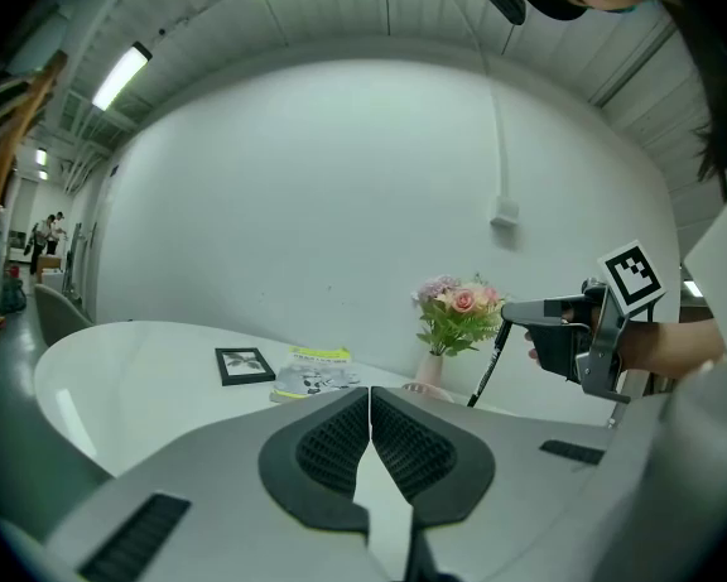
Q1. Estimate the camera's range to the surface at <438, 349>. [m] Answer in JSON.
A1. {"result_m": 0.411}

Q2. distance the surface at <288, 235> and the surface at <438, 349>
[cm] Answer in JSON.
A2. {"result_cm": 61.2}

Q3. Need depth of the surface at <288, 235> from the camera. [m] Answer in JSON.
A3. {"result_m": 0.658}

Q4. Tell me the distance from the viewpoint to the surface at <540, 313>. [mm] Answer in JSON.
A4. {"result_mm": 170}

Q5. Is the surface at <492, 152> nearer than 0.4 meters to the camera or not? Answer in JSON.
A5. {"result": false}

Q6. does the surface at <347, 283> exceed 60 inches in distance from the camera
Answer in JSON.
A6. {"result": false}

